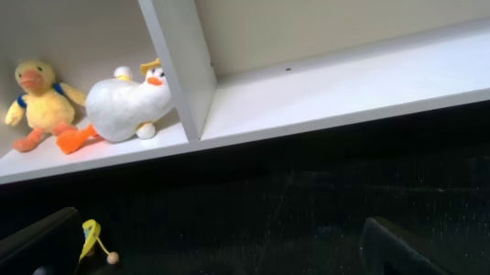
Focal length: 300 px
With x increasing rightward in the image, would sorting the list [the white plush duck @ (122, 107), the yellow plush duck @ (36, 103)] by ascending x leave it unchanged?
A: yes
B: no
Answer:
B
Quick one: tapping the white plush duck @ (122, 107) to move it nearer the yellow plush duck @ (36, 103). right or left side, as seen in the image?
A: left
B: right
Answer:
B
